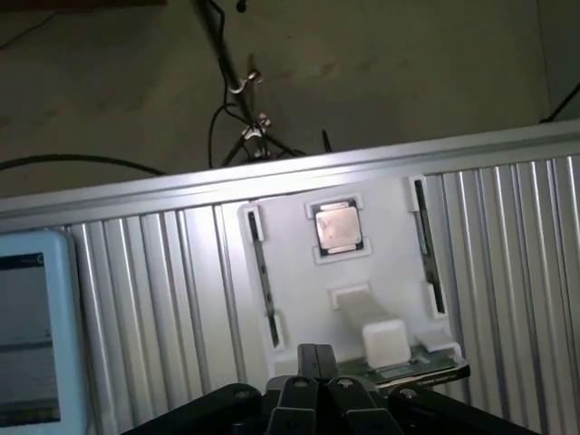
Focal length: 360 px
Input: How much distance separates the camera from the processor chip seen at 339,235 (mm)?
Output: Close to 359 mm.
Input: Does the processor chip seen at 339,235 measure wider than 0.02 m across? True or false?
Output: True
